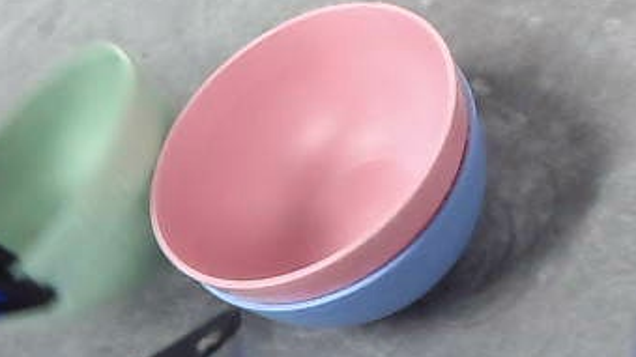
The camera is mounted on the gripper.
Which is nearer to the fingertips of the gripper, the blue bowl at (412,273) or the green bowl at (55,189)?
blue bowl
